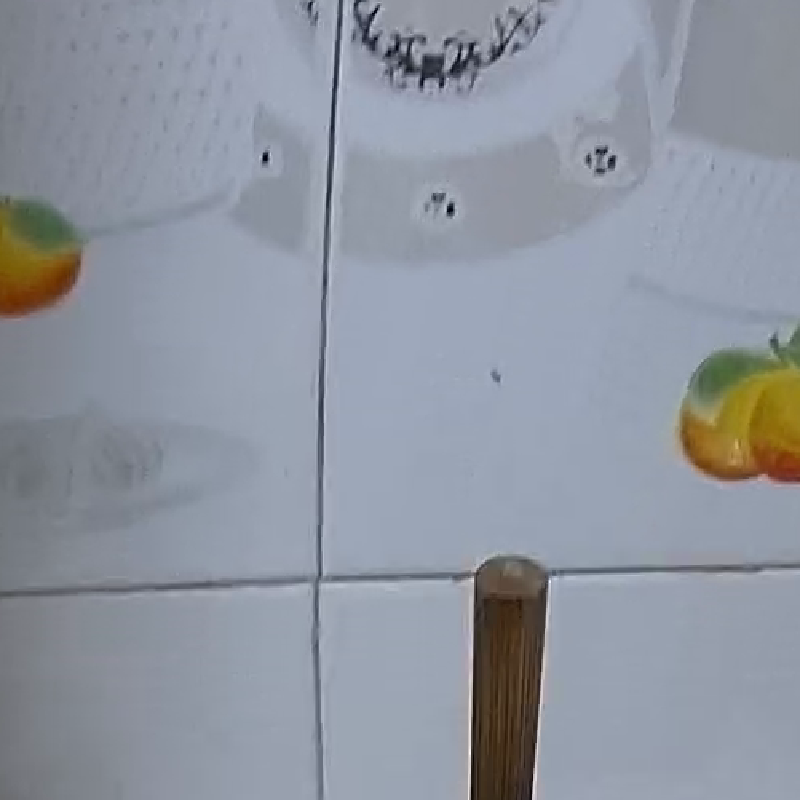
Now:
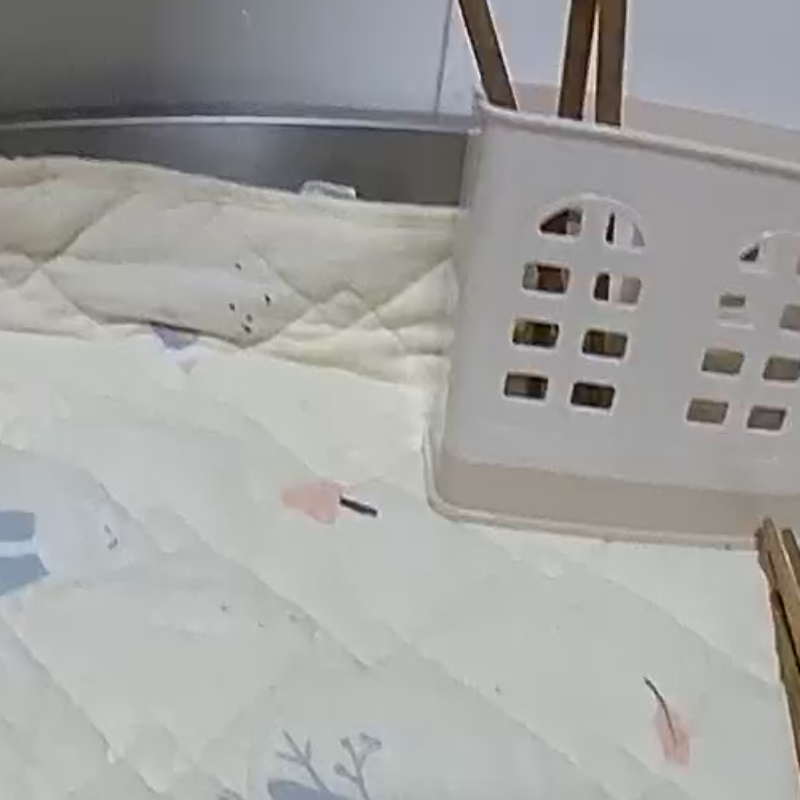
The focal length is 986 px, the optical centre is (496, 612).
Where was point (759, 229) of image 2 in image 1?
out of view
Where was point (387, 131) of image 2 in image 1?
out of view
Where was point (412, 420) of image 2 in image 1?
out of view
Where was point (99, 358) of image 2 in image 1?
out of view
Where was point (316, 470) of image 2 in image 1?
out of view
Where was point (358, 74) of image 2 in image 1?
out of view
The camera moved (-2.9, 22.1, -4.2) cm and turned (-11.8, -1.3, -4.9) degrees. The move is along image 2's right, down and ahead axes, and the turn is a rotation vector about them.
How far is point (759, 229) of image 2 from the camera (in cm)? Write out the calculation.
Match in image 1: out of view, so can't triangulate
Depth ~ 27.4 cm
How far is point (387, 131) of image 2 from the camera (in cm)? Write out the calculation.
Match in image 1: out of view, so can't triangulate
Depth ~ 34.8 cm
